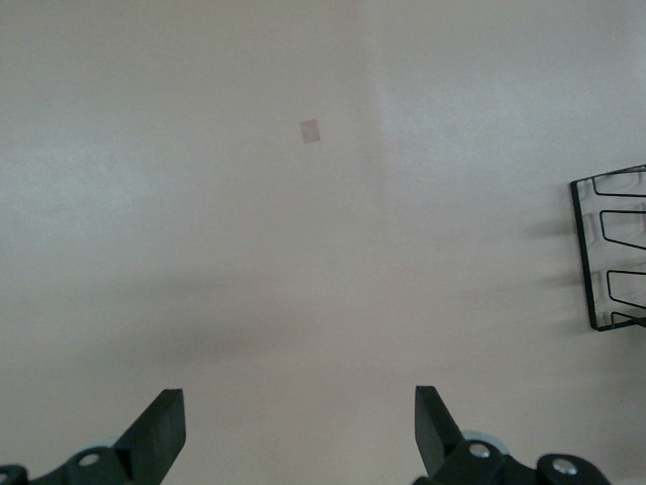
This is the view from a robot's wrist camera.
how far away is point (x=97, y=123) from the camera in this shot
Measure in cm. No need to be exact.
It's 54 centimeters away.

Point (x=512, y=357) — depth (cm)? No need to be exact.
About 59 centimeters from the camera.

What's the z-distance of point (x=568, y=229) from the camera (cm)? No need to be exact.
About 56 centimeters.

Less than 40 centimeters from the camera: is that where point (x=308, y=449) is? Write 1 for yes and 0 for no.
0

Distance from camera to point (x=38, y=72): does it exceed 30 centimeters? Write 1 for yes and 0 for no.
1

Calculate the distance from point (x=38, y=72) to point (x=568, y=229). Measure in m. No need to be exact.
Roughly 0.78 meters in a straight line.

